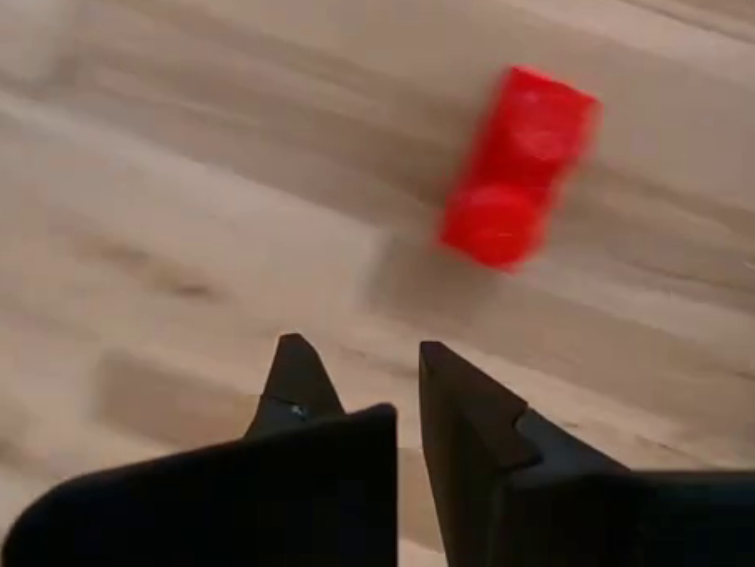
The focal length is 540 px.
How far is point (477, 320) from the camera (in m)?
0.210
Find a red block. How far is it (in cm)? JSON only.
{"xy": [519, 164], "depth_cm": 16.6}
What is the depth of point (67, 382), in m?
0.241
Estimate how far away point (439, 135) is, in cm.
19.3
